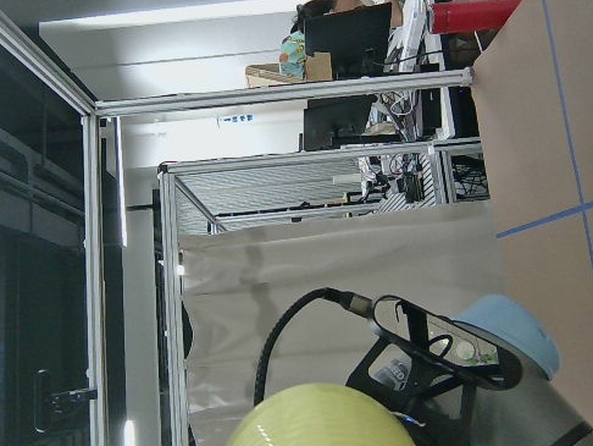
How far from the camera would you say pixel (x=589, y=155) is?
Roughly 0.86 m.
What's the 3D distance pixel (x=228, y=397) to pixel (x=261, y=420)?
Roughly 1.69 m.
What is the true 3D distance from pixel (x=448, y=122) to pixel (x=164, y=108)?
Roughly 1.04 m.
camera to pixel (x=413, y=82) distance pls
Roughly 1.32 m.
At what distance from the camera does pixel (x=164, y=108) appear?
Roughly 1.32 m.
